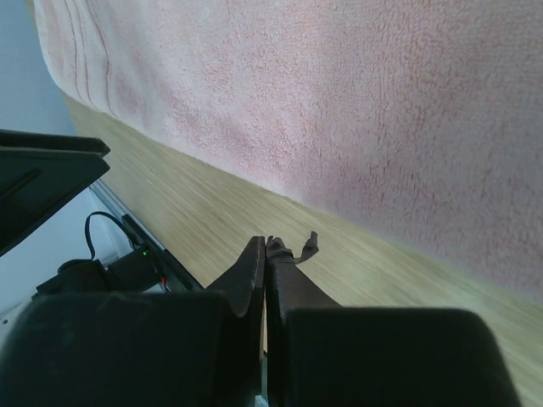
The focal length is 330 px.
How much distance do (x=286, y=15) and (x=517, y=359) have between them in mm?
168

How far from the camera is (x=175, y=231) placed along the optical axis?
0.400m

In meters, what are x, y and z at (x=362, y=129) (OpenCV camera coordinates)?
(0.037, -0.030, 0.135)

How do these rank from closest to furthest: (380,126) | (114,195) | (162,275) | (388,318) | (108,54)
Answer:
(388,318) < (380,126) < (108,54) < (162,275) < (114,195)

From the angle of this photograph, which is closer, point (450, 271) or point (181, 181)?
point (450, 271)

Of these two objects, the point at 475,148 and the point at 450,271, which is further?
the point at 450,271

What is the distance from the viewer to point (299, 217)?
0.199 m

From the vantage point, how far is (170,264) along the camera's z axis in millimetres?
464

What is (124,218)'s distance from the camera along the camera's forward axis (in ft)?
1.793

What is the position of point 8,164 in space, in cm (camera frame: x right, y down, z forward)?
(-14.7, -2.1, 18.3)

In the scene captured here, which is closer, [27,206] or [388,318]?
[388,318]

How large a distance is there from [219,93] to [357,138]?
90mm

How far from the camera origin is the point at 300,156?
0.163 metres

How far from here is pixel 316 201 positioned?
6.52 inches

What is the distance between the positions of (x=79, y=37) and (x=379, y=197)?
0.320 m

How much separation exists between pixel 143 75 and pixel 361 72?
0.182 meters

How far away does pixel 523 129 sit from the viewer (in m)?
0.096

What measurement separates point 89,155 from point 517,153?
0.216m

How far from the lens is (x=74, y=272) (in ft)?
1.411

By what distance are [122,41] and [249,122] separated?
0.148m

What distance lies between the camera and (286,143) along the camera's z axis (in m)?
0.167

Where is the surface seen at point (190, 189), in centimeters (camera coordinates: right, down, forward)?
(-7.6, -1.3, 30.5)

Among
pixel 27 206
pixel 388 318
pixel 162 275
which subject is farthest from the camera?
pixel 162 275
